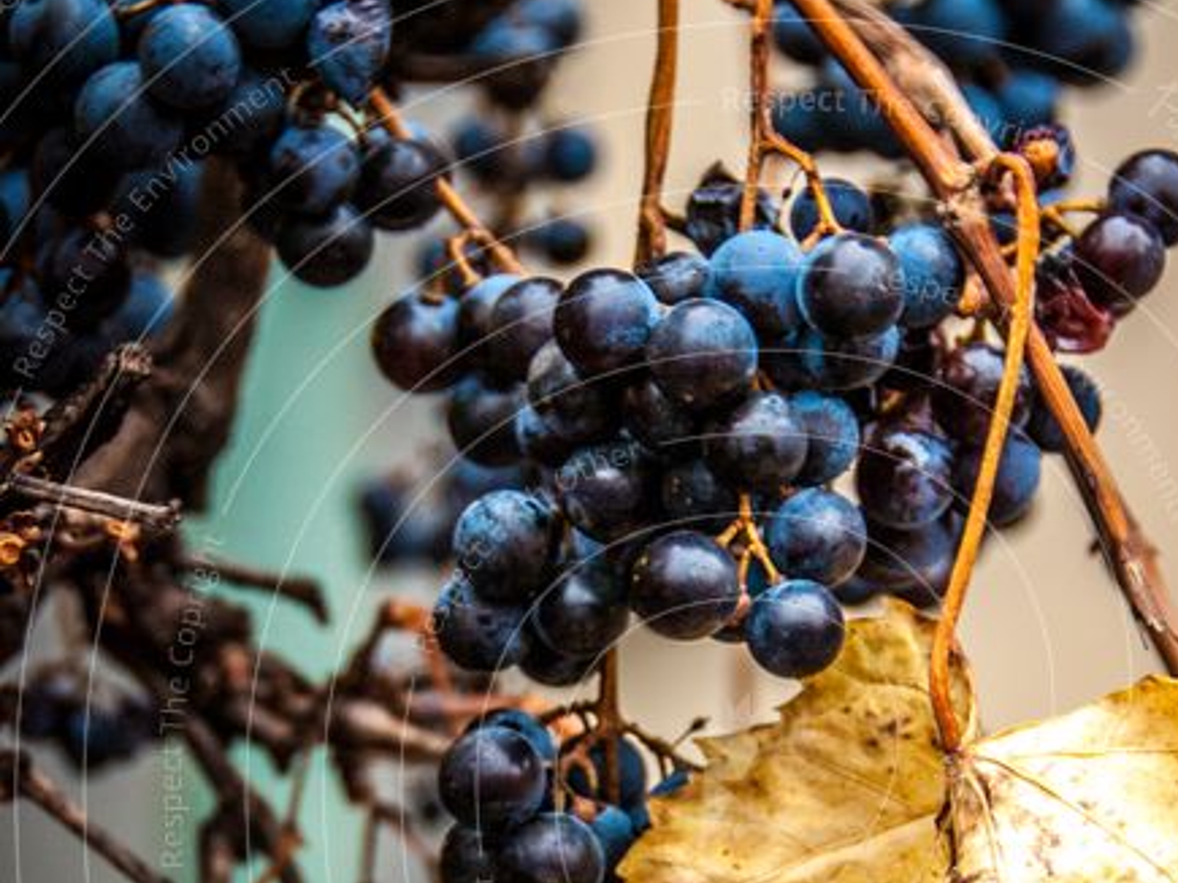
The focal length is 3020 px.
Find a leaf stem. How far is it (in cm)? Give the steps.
Location: (989, 461)
Edge pixels: (946, 748), (1027, 163)
Span in pixels = sqrt((1027 - 946)^2 + (748 - 163)^2) = 591 px
Actual span: about 6.1 cm
Depth = focal length * actual span / span in pixels = 3020 * 6.1 / 591 = 31.2 cm
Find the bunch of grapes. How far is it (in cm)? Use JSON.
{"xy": [689, 532], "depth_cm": 30.9}
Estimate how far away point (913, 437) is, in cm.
32.4
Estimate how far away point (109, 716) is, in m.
0.366
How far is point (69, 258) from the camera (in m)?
0.347
